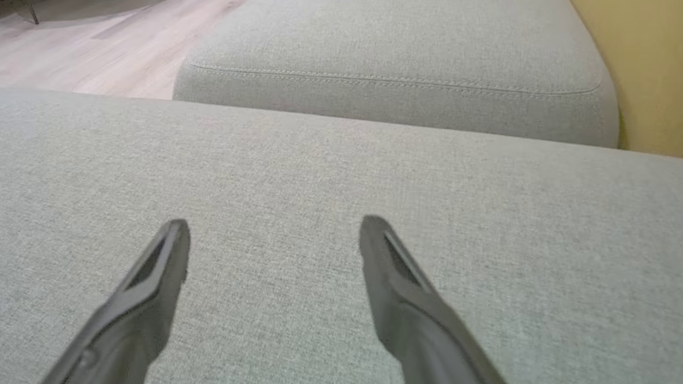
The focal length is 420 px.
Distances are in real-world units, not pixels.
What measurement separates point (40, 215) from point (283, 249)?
0.525 ft

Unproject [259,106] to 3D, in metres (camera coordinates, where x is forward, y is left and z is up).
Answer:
(0.540, 0.107, 0.112)

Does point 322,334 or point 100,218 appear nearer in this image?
point 322,334

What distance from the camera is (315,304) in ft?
0.638

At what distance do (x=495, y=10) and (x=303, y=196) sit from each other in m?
0.484

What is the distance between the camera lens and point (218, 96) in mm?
546

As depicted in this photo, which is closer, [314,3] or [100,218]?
[100,218]

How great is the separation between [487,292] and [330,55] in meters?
0.401

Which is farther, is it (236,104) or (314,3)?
(314,3)

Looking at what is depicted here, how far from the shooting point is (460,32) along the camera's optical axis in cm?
55.0

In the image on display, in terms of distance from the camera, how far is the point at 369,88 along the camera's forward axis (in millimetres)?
513

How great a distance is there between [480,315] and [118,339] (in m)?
0.163

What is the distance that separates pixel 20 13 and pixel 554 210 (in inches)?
104.89

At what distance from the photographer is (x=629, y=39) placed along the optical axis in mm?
561

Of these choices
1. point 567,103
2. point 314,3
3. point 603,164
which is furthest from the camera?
point 314,3

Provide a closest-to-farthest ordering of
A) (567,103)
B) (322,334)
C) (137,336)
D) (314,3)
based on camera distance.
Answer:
(137,336), (322,334), (567,103), (314,3)

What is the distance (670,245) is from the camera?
0.239 meters

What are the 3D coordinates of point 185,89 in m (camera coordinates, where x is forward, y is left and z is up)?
(0.562, 0.215, 0.143)

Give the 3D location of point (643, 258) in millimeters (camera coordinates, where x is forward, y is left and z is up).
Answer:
(230, -146, -33)

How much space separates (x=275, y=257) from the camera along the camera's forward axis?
0.216 m

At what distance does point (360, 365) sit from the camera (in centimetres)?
17.3

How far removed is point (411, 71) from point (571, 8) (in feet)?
1.129

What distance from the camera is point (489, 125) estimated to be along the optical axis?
500mm
